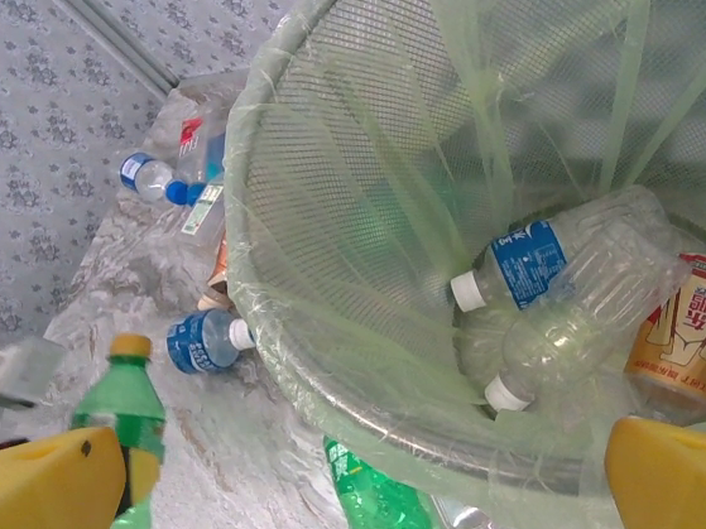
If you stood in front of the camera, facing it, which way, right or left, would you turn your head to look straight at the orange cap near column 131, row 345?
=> right
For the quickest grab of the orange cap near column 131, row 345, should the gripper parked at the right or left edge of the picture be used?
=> left
